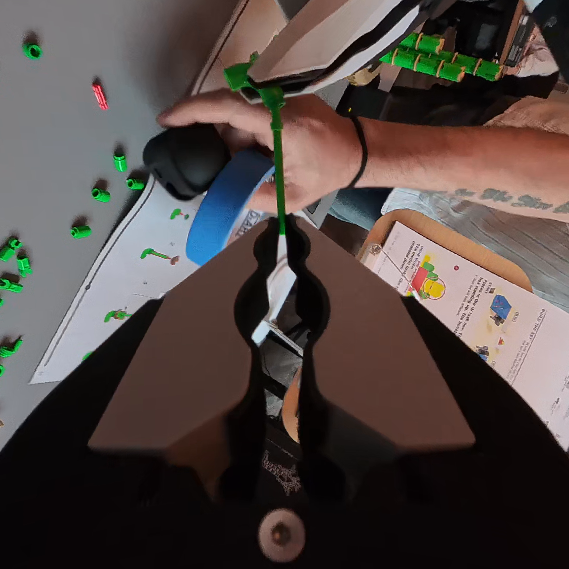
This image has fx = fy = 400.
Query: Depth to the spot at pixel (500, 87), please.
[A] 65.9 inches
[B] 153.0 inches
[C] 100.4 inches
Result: C
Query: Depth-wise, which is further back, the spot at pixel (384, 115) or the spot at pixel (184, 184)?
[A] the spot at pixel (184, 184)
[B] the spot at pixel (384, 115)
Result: B
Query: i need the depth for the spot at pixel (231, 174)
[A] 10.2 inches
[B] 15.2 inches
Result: A
